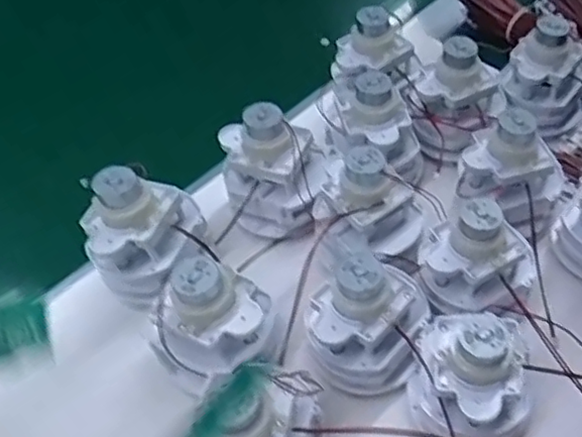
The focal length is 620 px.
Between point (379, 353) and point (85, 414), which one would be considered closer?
point (379, 353)

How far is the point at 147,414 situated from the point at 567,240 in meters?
0.29

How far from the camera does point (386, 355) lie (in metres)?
0.33

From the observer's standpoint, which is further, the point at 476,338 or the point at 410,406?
the point at 410,406

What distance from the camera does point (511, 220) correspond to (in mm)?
393

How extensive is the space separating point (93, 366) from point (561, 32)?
386 millimetres

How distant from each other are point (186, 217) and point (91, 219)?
0.05 metres

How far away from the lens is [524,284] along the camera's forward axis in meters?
0.35

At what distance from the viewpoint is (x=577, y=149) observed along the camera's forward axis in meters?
0.46

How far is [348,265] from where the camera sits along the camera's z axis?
31.8cm

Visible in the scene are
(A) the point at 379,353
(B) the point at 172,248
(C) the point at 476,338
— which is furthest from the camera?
(B) the point at 172,248

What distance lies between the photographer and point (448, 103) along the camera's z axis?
428 millimetres

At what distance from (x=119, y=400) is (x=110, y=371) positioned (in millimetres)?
20

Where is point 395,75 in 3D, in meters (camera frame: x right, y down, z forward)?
(0.079, -0.106, 0.463)

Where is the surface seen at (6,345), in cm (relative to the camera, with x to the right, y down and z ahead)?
(-7.8, 3.6, 18.9)

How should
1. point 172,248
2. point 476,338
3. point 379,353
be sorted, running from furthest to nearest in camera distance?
point 172,248 → point 379,353 → point 476,338

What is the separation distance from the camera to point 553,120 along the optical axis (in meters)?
0.45

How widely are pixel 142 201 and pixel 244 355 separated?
0.351ft

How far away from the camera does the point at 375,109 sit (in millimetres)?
405

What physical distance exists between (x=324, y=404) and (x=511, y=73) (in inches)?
11.00

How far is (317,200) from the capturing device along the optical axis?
399mm

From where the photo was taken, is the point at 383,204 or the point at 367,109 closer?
the point at 383,204

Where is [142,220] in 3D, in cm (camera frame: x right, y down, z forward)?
(-8.3, 0.2, 37.8)
